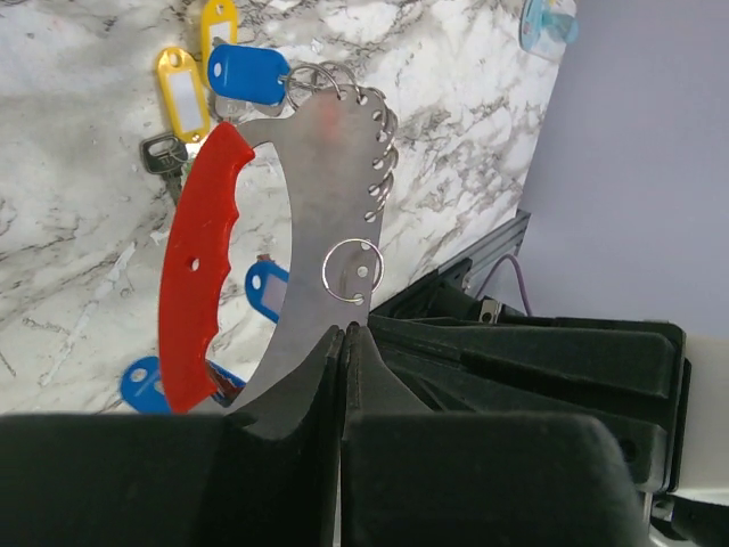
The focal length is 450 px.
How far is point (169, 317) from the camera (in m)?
0.18
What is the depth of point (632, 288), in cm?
73.7
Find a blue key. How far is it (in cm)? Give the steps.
Pixel: (244, 73)
Opposite edges: (242, 99), (252, 48)
Size in the image = √((252 - 242)² + (99 - 48)²) = 52 px
Physical size ≈ 2.4 cm
Distance = focal length · physical size / size in the image = 450 · 2.4 / 52 = 20.8 cm
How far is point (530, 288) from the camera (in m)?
0.86
